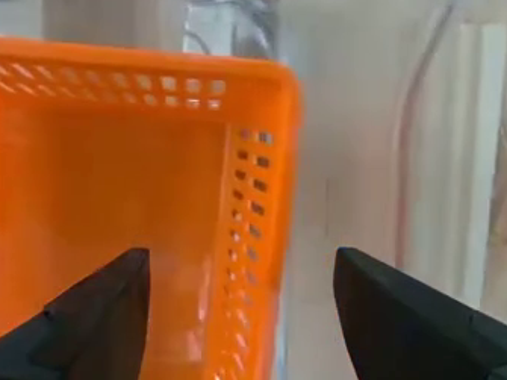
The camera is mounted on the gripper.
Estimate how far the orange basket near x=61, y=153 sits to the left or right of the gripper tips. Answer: About 6.6 cm left.
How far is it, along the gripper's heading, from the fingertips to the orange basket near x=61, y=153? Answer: About 8.5 cm along the axis.
